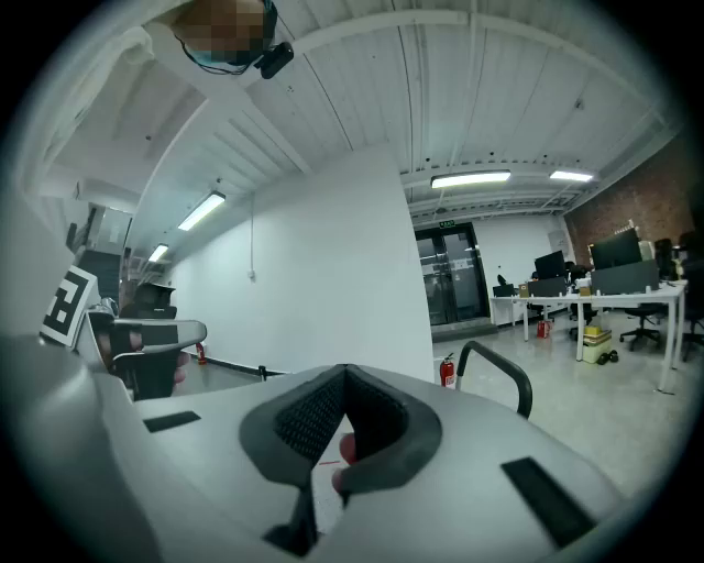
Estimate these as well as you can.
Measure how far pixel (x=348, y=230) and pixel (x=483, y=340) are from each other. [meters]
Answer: 3.12
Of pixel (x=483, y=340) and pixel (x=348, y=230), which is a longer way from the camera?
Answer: pixel (x=483, y=340)
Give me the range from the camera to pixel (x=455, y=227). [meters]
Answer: 3.44
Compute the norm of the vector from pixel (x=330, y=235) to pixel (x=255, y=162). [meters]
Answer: 1.31
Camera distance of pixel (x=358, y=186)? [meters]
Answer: 1.54
